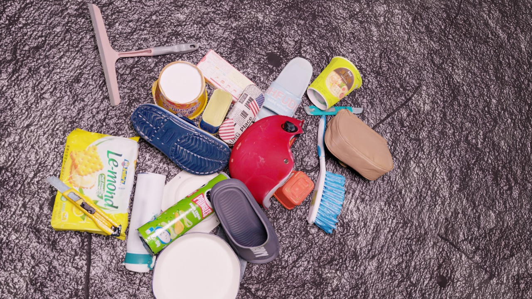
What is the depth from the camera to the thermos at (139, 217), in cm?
88.8
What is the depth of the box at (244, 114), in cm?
96.1
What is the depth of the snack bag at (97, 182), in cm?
87.8
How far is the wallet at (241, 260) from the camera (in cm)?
94.7
